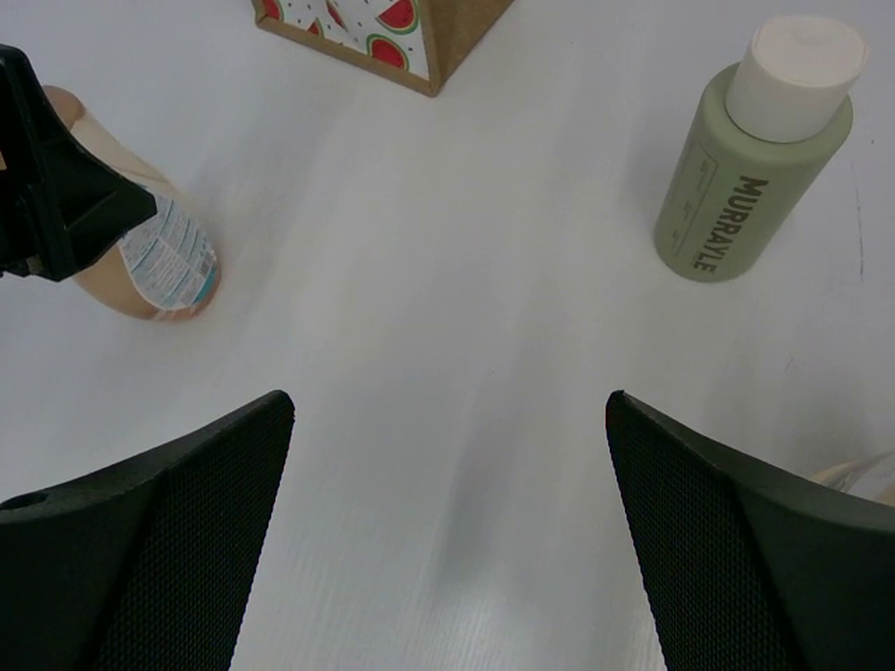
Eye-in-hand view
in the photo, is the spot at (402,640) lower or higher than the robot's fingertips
lower

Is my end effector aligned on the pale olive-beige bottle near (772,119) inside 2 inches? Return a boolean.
false

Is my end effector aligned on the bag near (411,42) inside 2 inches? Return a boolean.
false

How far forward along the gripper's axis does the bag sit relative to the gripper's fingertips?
~14.9 inches

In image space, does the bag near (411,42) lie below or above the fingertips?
above

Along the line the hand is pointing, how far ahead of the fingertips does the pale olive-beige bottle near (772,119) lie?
~6.0 inches

